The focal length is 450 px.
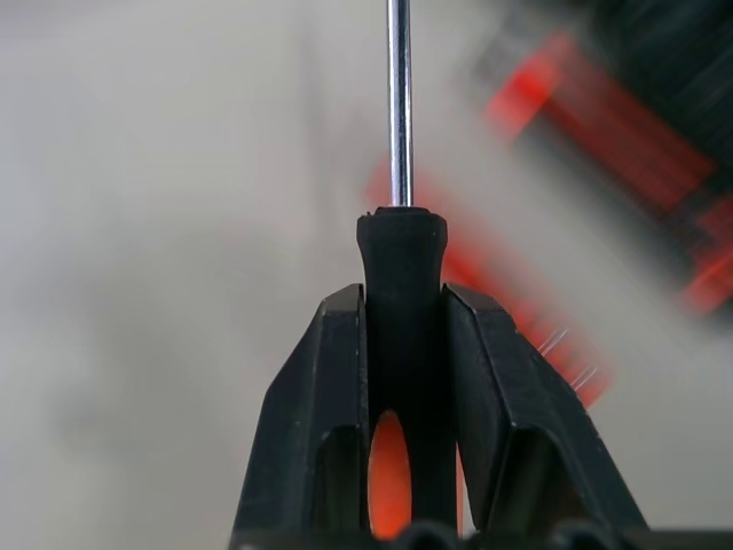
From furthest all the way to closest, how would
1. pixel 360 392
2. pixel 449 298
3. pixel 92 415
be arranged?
pixel 92 415, pixel 449 298, pixel 360 392

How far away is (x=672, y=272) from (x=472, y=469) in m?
0.13

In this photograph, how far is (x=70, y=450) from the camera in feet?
0.35

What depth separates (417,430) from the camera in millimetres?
84

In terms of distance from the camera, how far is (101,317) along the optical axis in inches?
4.61

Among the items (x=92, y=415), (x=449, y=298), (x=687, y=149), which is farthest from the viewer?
(x=687, y=149)

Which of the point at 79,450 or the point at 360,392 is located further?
the point at 79,450

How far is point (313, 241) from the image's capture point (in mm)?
134

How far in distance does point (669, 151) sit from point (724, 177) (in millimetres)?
19

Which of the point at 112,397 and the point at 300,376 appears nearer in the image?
the point at 300,376

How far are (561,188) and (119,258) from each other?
5.70 inches

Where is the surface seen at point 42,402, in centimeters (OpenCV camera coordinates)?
(-7.9, 3.1, 10.9)

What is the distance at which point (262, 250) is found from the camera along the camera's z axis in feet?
0.43

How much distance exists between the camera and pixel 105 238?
12.2cm

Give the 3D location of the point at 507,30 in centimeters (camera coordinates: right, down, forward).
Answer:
(5.4, -9.4, 17.0)

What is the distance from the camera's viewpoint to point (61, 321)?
0.12 meters

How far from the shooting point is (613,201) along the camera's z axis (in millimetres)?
159

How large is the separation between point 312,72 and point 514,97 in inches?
2.92

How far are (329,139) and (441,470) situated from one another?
0.10 metres

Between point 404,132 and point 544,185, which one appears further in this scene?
point 544,185

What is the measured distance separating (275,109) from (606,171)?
11.7 cm

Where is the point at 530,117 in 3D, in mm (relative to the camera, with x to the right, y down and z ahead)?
(60, -58, 164)

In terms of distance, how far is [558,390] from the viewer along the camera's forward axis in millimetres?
65
